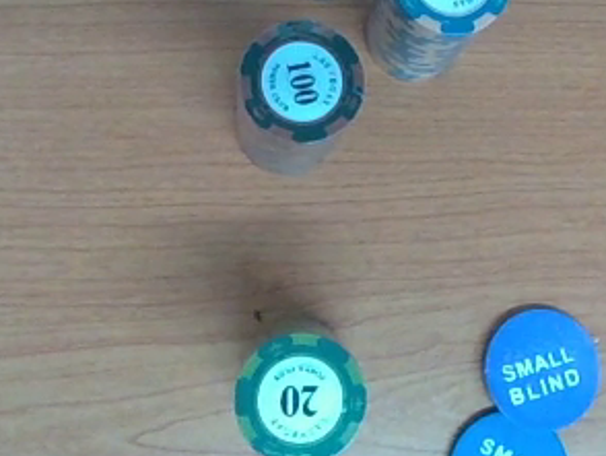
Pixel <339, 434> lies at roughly 24.7 cm from the camera.
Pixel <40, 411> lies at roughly 30.8 cm from the camera.
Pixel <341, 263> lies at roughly 31.8 cm from the camera.
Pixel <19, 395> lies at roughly 30.8 cm from the camera.
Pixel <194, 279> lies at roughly 31.4 cm from the camera.
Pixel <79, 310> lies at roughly 31.0 cm from the camera.
